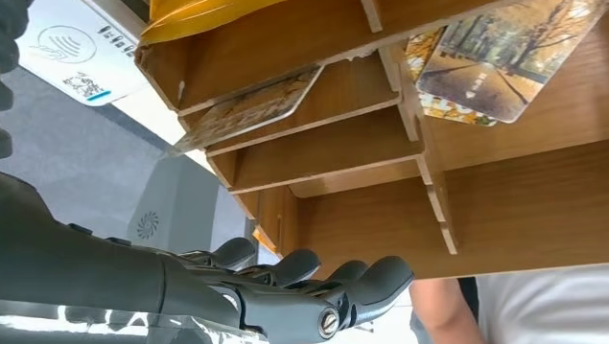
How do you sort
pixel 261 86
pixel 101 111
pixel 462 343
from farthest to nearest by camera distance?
pixel 101 111 > pixel 462 343 > pixel 261 86

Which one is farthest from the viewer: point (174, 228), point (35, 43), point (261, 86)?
point (174, 228)

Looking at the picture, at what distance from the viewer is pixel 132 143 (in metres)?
2.00

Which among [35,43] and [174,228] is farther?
[174,228]

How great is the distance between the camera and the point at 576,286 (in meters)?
0.68

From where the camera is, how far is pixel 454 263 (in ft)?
0.73

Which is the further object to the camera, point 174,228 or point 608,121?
point 174,228

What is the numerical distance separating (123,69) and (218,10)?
0.11 m

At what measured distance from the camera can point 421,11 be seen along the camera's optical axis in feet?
0.48

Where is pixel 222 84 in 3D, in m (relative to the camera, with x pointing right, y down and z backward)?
(-0.036, -0.039, -0.182)

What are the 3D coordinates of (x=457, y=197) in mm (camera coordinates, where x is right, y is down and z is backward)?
(86, 15, -237)

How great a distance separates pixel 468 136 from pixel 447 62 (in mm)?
48

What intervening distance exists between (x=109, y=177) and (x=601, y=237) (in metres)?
2.50

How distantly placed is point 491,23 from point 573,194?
97 millimetres

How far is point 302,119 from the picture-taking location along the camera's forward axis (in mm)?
184

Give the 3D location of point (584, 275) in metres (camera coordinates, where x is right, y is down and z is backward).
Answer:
(0.450, 0.167, -0.679)

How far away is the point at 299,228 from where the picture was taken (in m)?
0.28

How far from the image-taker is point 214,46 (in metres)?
0.20

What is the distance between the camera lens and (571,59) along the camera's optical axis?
0.628 feet

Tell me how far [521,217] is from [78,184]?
2680 millimetres

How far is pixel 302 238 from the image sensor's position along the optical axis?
27.2 centimetres

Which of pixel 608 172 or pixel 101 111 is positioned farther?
pixel 101 111

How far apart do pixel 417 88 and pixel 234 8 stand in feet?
0.33
